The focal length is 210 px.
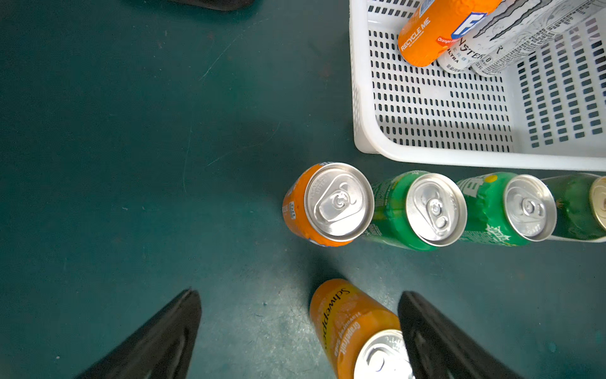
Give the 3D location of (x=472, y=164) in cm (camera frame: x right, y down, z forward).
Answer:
(15.7, -1.6, 19.3)

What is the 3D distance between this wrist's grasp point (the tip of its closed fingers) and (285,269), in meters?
0.162

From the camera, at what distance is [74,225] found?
0.223 m

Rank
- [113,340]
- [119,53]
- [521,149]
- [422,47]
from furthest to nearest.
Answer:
[521,149]
[422,47]
[119,53]
[113,340]

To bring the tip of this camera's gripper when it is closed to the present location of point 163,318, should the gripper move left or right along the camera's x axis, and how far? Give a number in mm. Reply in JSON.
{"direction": "left", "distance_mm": 50}

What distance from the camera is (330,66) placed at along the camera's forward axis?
30.1 cm

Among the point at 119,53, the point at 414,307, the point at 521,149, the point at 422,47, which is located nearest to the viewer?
the point at 414,307

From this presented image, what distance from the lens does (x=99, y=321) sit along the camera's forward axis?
0.704ft

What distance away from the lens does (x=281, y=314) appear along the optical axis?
24.3 centimetres

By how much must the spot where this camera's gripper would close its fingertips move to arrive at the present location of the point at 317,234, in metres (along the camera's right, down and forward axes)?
(0.012, -0.017, 0.056)

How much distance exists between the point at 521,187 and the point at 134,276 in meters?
0.385

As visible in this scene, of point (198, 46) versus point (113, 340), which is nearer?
point (113, 340)

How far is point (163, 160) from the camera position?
24.7 cm

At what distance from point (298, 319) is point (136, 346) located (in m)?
0.210

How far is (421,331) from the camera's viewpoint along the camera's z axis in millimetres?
81

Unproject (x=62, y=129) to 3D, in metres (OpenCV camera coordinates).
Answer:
(-0.264, -0.056, 0.235)

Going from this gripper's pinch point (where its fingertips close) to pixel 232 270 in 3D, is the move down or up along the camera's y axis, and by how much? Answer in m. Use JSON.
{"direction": "down", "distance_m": 0.041}

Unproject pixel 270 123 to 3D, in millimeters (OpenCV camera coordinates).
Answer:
(-37, -73, 275)

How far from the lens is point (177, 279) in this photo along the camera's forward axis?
231mm

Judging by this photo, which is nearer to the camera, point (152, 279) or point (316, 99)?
point (152, 279)

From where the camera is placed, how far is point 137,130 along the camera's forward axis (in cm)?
24.8

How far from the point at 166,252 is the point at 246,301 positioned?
0.103 m

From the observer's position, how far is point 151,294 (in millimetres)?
225

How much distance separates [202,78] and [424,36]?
289 mm

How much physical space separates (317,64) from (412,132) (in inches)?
6.41

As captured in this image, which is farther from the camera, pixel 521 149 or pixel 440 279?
pixel 521 149

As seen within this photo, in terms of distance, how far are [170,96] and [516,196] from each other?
0.373 m
